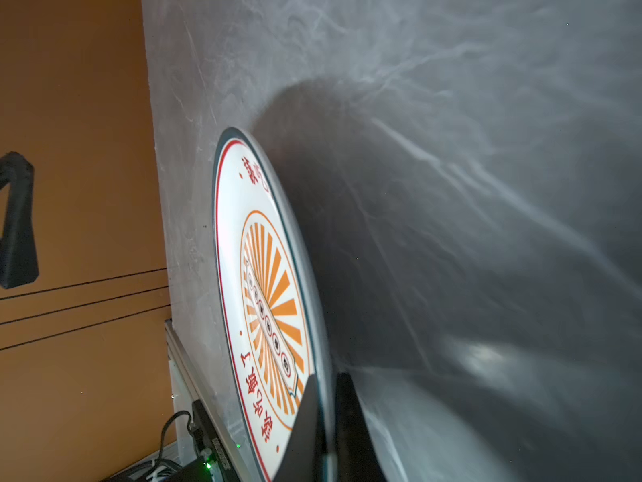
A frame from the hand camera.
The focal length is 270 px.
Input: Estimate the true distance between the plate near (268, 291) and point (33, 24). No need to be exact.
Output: Roughly 0.51 metres
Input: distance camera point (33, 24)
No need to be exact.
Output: Roughly 0.36 metres
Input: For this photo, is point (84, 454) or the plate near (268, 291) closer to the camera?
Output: The plate near (268, 291)
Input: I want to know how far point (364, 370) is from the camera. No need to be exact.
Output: Roughly 0.12 metres
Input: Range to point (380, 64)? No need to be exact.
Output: Roughly 0.09 metres
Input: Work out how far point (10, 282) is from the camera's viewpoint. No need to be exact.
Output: Roughly 0.18 metres
